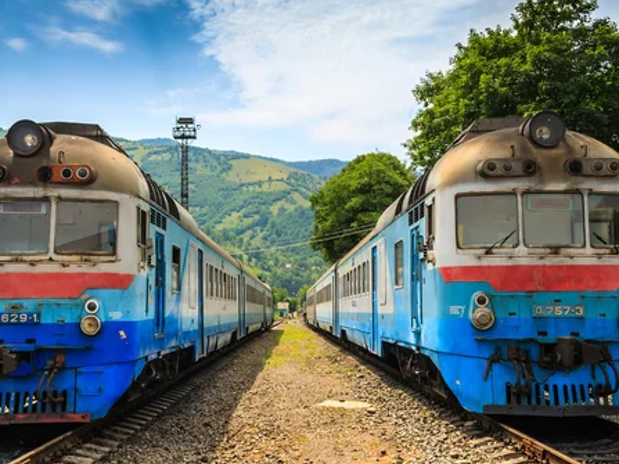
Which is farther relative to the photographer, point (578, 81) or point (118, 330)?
point (578, 81)

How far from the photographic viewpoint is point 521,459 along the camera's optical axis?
7.30m

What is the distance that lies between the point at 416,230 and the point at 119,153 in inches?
173

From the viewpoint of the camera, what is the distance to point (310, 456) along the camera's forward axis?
7.99 metres

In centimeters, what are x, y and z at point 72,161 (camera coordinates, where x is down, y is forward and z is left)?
(-85, 843, 285)

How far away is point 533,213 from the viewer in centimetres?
860

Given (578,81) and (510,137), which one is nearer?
(510,137)

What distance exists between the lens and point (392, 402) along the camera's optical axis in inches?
464

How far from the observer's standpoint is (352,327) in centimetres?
2022

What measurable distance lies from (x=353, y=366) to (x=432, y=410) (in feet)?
26.7

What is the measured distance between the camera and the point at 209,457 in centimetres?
801

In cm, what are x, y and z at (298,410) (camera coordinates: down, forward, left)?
(281, 1112, 18)

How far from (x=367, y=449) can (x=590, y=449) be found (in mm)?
2448

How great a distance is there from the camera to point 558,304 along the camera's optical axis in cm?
832

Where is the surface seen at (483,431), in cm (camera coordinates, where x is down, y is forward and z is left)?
(249, 891, -218)

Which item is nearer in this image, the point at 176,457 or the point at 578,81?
the point at 176,457

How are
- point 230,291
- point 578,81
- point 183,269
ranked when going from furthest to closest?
point 578,81 > point 230,291 > point 183,269

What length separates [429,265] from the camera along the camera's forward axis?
9.34m

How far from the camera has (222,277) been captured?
736 inches

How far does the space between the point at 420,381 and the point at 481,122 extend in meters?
4.25

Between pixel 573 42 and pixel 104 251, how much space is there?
25.8 metres

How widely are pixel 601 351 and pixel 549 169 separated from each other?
2.21 metres

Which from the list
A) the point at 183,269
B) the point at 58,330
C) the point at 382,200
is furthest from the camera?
the point at 382,200
